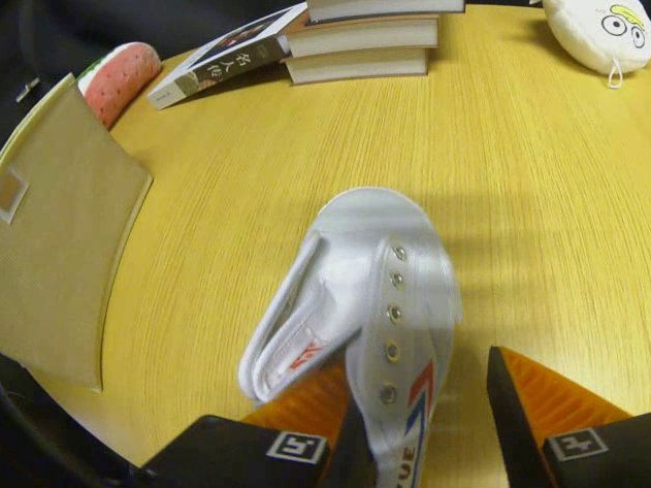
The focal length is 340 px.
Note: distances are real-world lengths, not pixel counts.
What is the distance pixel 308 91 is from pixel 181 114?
8.43 inches

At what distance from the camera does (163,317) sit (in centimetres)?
26.4

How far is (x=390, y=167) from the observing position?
0.857ft

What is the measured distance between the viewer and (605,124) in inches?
8.25

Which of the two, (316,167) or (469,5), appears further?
(469,5)

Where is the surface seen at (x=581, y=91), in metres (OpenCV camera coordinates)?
(0.248, -0.183, 0.238)

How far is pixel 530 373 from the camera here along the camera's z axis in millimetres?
104

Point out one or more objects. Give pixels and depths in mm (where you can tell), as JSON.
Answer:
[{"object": "strawberry plush", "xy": [121, 79]}, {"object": "white canvas shoe", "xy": [368, 248]}, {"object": "wooden table", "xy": [616, 227], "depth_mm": 169}, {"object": "beige storage box", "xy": [49, 237]}, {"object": "white plush toy", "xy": [600, 26], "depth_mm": 192}]

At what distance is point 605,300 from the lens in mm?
153

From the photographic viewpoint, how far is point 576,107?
22.9 cm

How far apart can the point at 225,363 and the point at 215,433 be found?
0.503 ft

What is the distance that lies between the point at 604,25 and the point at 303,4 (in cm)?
41.6

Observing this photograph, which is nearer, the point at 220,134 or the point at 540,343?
the point at 540,343

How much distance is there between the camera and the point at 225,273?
0.261 meters

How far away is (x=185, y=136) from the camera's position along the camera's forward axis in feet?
1.292

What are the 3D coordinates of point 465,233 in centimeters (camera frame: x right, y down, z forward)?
(9.3, -0.7, 21.1)

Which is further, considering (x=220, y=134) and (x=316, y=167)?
(x=220, y=134)

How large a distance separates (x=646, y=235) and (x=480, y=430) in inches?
7.48
